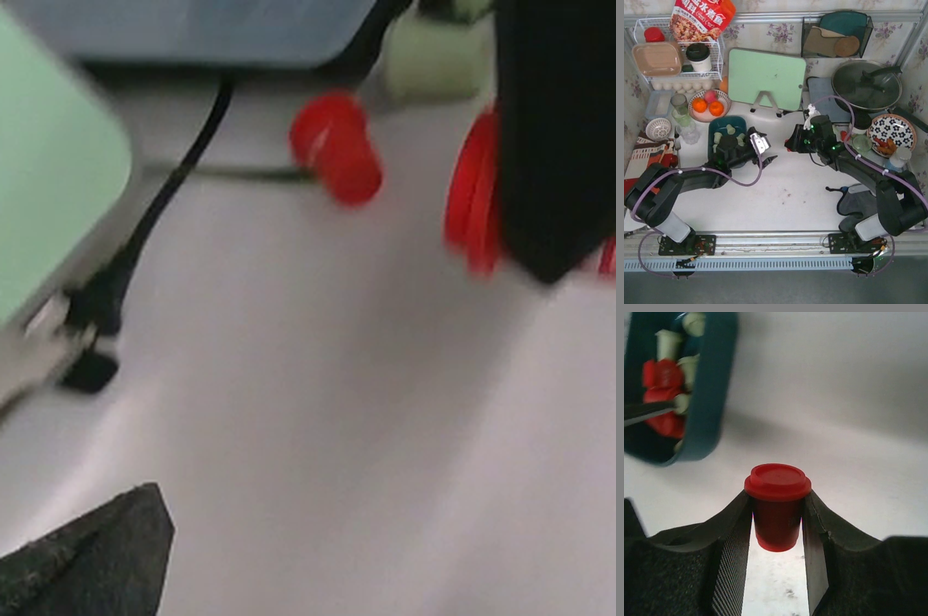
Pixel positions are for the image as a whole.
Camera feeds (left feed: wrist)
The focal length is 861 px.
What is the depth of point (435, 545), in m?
0.287
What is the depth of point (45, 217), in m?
0.355
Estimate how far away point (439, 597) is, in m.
0.277
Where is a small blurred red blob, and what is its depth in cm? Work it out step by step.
Position in the image: (340, 145)
Endpoints: (316, 96), (352, 207)
Span in pixels = √((352 - 316)² + (207 - 96)²) = 117 px
Physical span ≈ 5.1 cm
Depth = focal length · physical span / span in pixels = 861 · 5.1 / 117 = 37.5 cm
